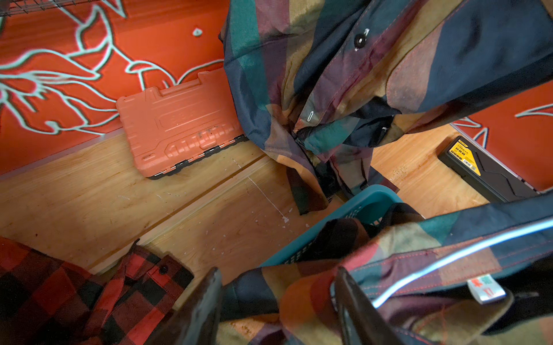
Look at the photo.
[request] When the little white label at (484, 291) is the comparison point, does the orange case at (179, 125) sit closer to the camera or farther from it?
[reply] farther
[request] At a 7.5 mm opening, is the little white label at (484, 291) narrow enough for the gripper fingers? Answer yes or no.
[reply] no
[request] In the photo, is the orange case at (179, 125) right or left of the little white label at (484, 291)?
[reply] left
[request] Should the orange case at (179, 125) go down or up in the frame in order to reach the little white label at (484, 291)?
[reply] down
